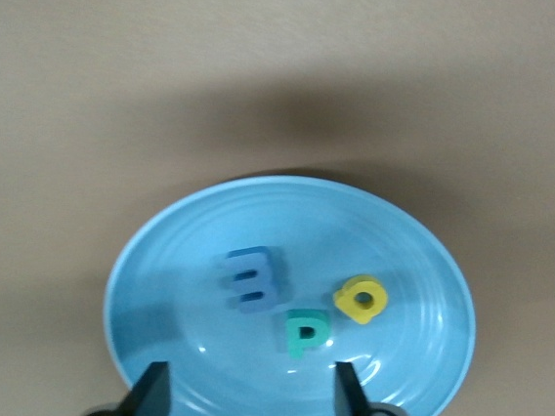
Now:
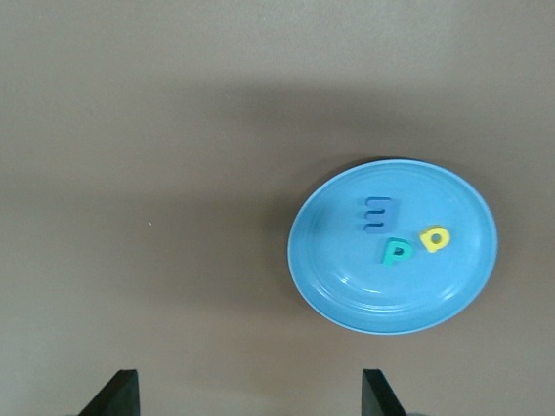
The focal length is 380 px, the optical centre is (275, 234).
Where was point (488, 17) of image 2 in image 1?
out of view
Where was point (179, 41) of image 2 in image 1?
out of view
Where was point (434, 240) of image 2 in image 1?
[362, 303]
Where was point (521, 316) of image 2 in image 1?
[551, 390]
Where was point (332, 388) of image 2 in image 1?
out of view
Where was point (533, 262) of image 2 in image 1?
[547, 303]
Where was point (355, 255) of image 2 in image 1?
[242, 345]
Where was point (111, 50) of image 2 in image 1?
out of view
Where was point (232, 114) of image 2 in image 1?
out of view
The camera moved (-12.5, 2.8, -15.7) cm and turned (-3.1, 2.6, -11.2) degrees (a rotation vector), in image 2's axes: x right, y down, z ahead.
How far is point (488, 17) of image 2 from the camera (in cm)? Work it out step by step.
Match in image 1: out of view, so can't triangulate
Depth ≈ 29.5 cm
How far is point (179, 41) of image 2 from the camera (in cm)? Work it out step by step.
Match in image 1: out of view, so can't triangulate
Depth ≈ 32.7 cm
